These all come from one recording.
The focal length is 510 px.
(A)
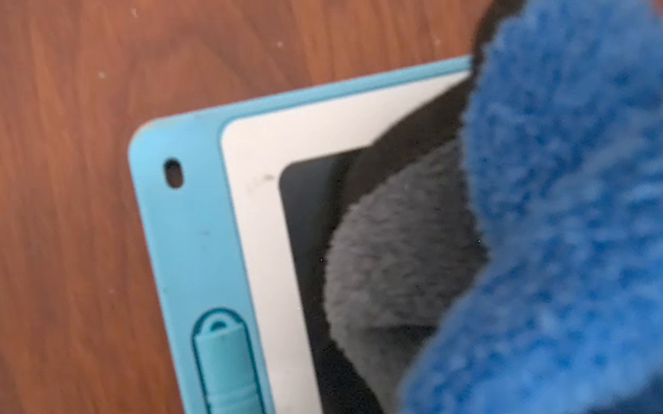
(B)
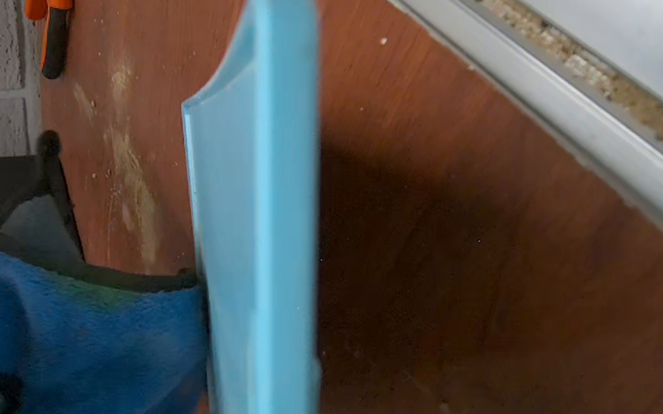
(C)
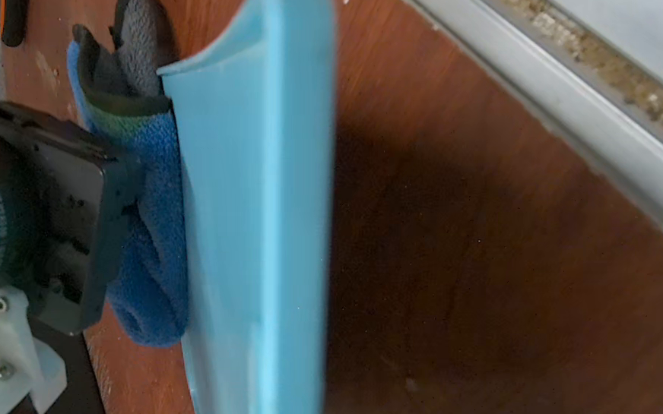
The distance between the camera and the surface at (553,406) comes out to 145mm.
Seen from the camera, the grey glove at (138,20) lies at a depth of 260mm.
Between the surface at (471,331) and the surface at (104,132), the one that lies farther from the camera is the surface at (104,132).
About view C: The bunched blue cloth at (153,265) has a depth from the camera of 230mm.
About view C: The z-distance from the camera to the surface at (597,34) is 123mm.
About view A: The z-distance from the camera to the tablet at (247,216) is 92mm.
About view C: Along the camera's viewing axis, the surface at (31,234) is 193mm out.
